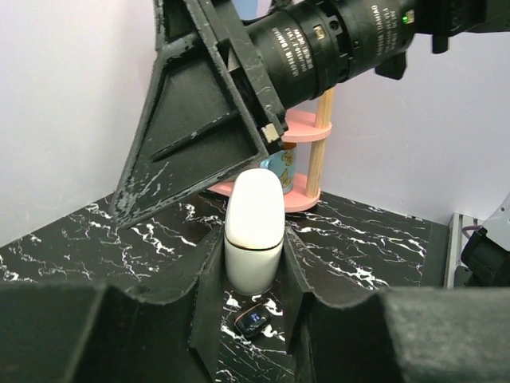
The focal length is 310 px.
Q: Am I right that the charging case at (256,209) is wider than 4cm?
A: No
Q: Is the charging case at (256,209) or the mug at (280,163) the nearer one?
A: The charging case.
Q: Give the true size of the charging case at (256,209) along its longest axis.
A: Roughly 5.2cm at its longest.
